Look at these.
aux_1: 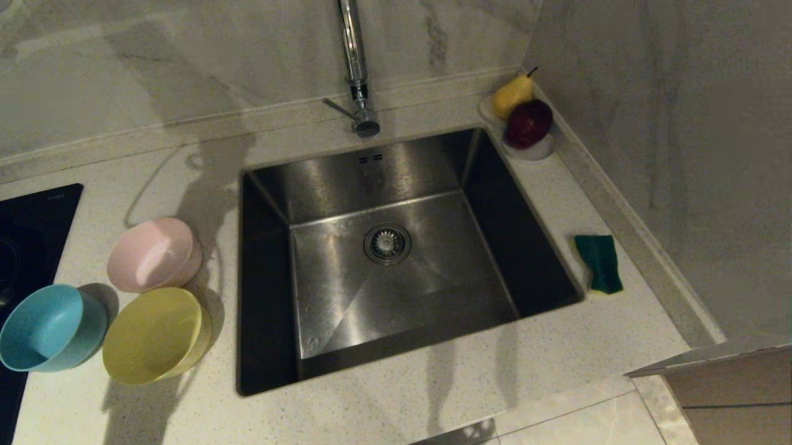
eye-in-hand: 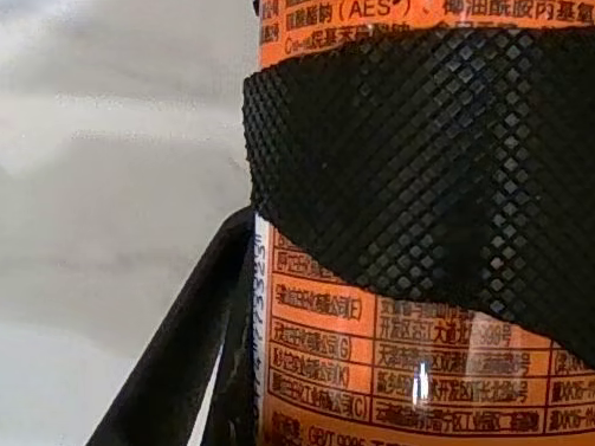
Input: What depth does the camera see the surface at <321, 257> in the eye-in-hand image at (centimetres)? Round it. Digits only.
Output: 9
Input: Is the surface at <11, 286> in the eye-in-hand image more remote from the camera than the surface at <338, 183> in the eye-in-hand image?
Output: Yes.
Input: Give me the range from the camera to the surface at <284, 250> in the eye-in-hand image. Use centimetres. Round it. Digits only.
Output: 9
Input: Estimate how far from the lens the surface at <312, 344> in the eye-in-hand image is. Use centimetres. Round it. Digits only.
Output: 9
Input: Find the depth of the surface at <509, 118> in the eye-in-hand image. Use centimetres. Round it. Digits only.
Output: 8
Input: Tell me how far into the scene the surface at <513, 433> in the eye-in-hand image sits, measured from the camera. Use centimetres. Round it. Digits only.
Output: 8
